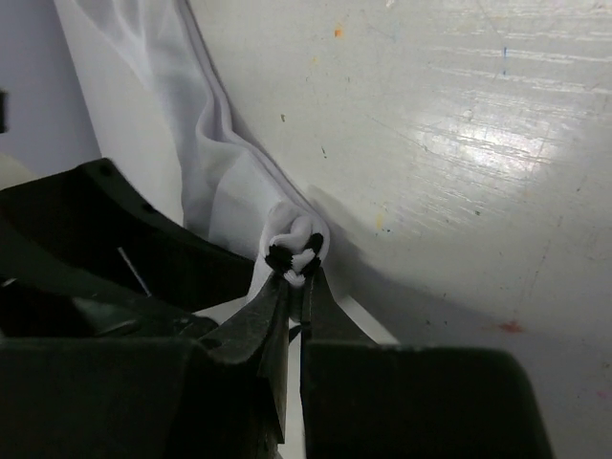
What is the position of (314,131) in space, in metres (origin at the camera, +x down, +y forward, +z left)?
(-0.033, 0.131, 0.000)

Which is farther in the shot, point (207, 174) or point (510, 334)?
point (207, 174)

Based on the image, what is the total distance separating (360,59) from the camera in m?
0.10

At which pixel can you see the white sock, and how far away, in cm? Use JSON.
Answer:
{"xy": [222, 182], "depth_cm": 18.4}

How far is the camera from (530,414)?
30 mm

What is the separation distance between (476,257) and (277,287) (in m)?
0.06

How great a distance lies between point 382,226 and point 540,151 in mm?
52

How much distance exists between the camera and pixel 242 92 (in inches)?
6.37

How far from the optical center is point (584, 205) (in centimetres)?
7.1

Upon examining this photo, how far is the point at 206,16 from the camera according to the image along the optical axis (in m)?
0.17

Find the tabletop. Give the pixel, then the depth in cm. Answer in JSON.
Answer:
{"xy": [459, 143], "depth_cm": 8.8}

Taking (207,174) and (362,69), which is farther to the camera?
(207,174)

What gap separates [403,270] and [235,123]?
4.20 inches

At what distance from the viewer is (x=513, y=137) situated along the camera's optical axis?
7.8 cm

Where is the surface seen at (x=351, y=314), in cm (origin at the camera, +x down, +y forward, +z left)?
(3.5, 15.1, -1.5)

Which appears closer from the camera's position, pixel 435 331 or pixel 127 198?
pixel 435 331

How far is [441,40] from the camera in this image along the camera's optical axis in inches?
3.27

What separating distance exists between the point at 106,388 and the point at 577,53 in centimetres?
8.4

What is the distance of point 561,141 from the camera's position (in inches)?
2.78
